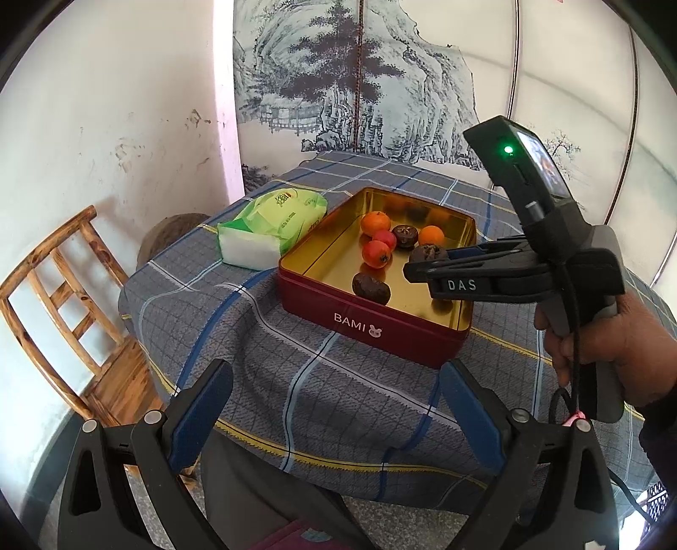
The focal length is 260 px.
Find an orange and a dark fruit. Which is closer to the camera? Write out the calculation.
Orange: at (431, 233), depth: about 32.3 cm
Dark fruit: at (367, 287), depth: about 23.8 cm
Depths: 23.8 < 32.3
Closer: dark fruit
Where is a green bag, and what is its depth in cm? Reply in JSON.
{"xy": [269, 226], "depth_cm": 26.7}
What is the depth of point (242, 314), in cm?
21.1
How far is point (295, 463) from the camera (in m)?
0.169
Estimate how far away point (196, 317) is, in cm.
20.1
